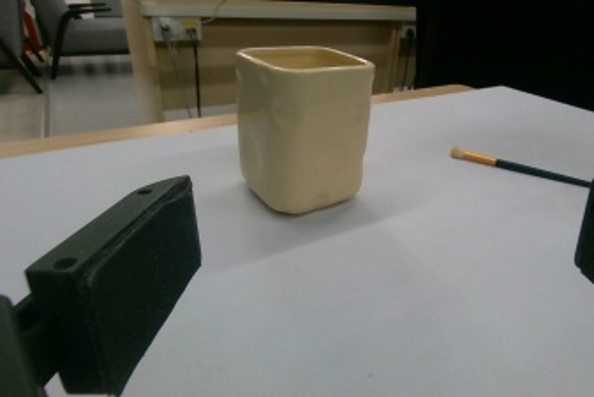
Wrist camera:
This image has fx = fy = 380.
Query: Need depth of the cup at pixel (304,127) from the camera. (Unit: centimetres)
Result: The depth is 25.6 cm.
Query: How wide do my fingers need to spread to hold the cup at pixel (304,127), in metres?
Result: 0.099 m
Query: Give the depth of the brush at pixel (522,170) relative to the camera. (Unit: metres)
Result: 0.398 m, roughly.
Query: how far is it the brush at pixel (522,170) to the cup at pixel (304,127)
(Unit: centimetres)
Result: roughly 25.6 cm
